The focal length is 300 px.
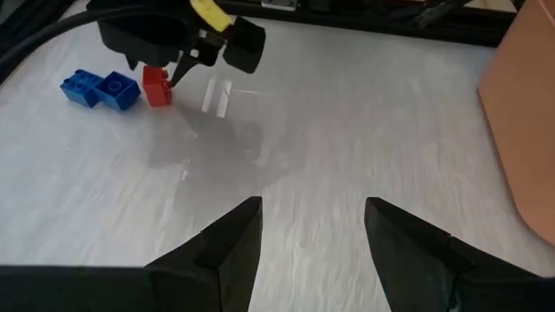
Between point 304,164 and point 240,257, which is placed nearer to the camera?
point 240,257

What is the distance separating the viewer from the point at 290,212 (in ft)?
0.909

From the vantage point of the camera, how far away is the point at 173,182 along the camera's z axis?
28.6cm

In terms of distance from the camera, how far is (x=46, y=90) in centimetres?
34.0

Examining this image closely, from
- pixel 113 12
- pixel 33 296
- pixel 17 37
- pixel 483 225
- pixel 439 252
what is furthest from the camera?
pixel 17 37

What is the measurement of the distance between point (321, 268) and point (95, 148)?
25.3 cm

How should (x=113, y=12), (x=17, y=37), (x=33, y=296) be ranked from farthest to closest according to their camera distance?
(x=17, y=37) → (x=113, y=12) → (x=33, y=296)

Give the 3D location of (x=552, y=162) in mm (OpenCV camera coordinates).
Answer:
(233, 6, 247)

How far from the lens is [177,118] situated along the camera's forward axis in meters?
0.330

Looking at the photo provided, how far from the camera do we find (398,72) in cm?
39.5

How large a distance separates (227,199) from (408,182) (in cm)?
18.4

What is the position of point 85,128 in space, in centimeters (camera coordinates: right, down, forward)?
(-20.6, -3.0, 31.5)

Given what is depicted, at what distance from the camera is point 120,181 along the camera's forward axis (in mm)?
284

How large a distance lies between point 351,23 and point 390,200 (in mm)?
278

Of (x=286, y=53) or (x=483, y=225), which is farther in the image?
(x=286, y=53)

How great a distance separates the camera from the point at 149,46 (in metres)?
0.204

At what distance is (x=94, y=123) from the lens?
319 mm

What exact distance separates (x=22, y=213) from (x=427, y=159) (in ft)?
1.309

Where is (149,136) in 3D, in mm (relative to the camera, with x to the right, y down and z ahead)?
(-136, -21, 314)

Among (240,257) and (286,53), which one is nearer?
(240,257)

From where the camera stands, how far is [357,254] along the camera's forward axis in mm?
259

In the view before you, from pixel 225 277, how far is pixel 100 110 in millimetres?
332

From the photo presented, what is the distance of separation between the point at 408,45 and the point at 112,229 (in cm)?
43.9
